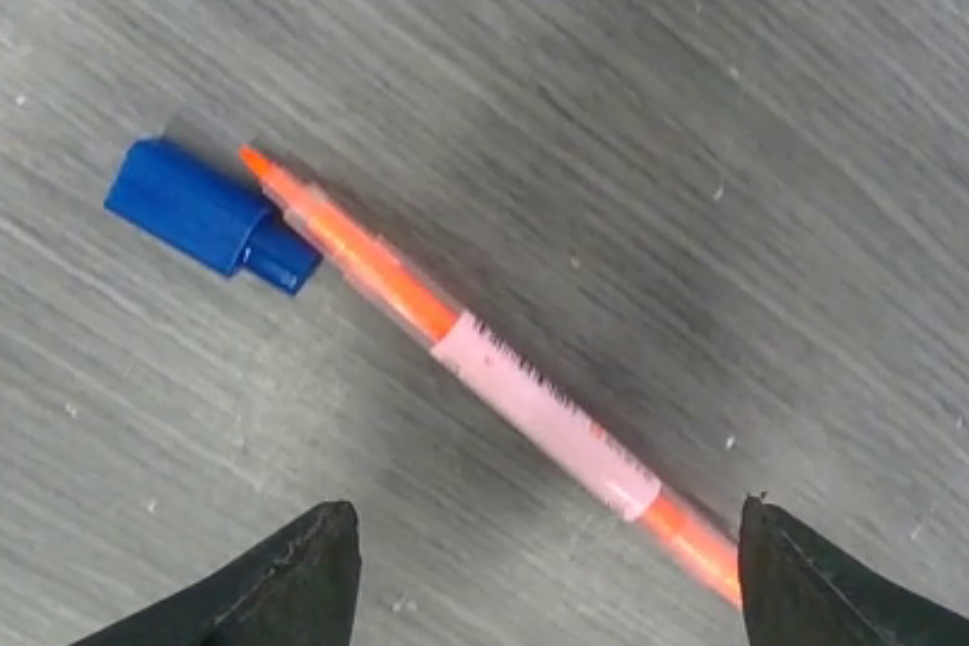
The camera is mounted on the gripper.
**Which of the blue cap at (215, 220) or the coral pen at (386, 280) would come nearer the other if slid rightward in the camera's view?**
the blue cap

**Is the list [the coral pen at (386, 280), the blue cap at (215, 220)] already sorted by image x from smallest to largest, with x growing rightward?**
no

